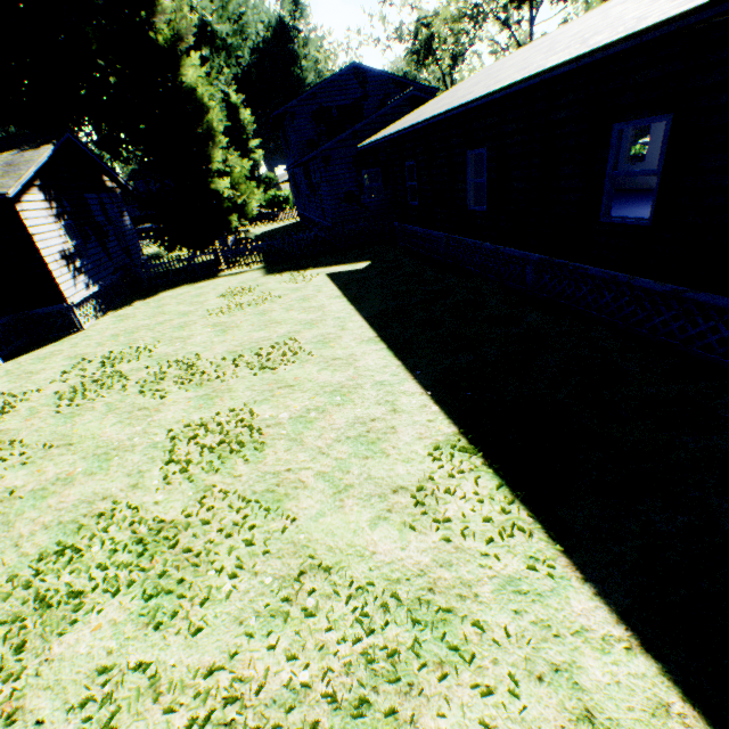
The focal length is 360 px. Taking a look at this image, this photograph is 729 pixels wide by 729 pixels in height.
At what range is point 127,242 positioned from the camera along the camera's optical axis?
19.1m

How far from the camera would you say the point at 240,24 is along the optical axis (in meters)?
26.4

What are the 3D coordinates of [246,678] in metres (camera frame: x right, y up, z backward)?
(-0.97, -2.58, -3.00)

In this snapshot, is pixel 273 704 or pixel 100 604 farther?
pixel 100 604

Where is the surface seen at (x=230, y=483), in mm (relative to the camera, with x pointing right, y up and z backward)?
(-1853, -1648, -5047)

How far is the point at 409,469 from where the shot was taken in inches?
188

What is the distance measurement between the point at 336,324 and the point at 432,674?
7.96 meters

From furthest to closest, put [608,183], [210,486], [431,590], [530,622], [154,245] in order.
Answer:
[154,245] → [608,183] → [210,486] → [431,590] → [530,622]

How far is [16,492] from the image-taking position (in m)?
5.58

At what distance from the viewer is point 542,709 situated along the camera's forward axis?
257 cm

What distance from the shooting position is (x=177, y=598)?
369 cm

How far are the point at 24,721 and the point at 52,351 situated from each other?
11.6 metres

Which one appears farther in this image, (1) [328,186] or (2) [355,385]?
(1) [328,186]

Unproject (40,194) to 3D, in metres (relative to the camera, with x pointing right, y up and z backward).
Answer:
(-11.16, 5.87, -12.55)

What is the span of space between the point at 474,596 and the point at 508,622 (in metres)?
0.32

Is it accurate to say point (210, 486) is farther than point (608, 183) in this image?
No

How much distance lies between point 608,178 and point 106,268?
18.4 metres

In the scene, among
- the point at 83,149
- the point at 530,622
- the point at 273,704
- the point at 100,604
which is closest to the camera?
the point at 273,704

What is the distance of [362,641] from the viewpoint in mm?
3104

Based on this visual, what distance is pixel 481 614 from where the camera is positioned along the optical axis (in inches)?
124

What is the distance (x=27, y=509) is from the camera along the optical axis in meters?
5.20

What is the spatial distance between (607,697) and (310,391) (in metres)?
5.47

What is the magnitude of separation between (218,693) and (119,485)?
354 cm
